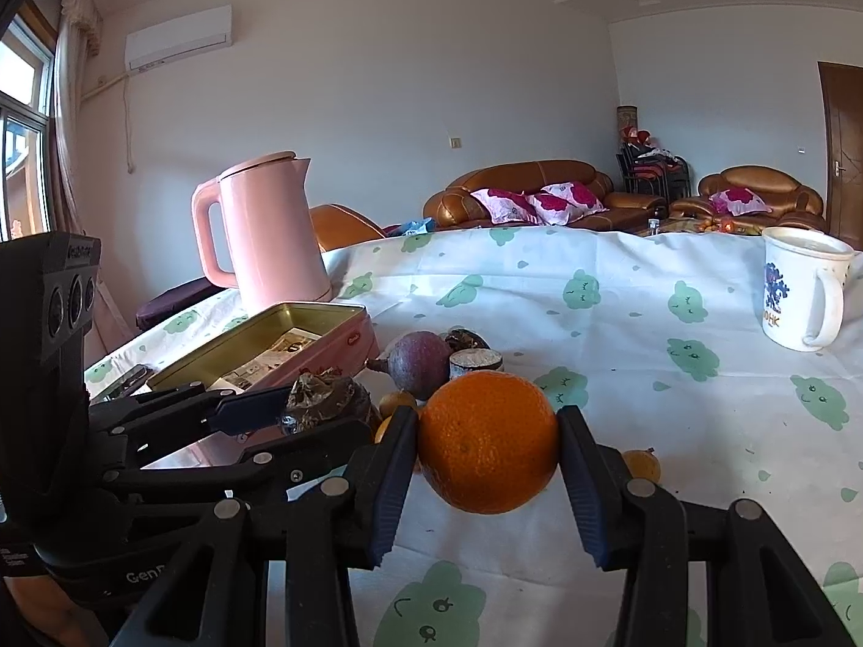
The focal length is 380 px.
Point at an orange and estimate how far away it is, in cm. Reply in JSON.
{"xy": [488, 440], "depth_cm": 9.9}
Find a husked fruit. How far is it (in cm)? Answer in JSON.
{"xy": [324, 392], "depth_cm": 14.5}
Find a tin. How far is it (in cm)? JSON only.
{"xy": [266, 339], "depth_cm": 38.0}
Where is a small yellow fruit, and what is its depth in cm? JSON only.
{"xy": [642, 461], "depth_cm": 16.4}
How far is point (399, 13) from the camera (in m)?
2.231
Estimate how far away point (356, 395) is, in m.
0.150
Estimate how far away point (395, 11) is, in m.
2.207
